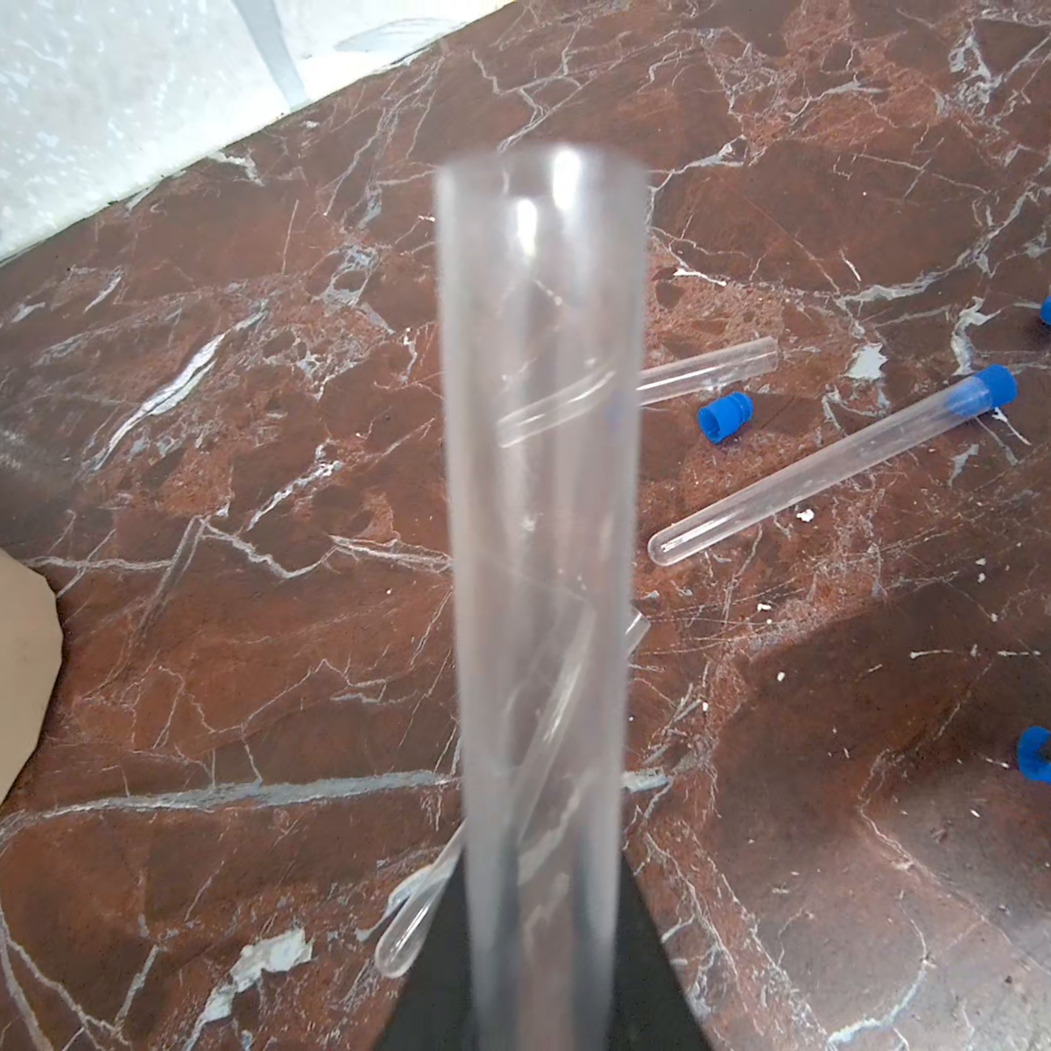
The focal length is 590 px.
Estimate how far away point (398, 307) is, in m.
0.333
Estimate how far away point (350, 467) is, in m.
0.298
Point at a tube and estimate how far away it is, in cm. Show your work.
Position in the image: (978, 391)
Opposite edges: (650, 553), (1012, 377)
Size in pixels = sqrt((1012 - 650)^2 + (553 - 377)^2) = 403 px
Physical size: about 16.0 cm
Distance from the camera = focal length * physical size / size in pixels = 590 * 16.0 / 403 = 23.4 cm
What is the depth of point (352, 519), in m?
0.286
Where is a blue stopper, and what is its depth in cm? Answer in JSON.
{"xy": [722, 418], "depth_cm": 25.6}
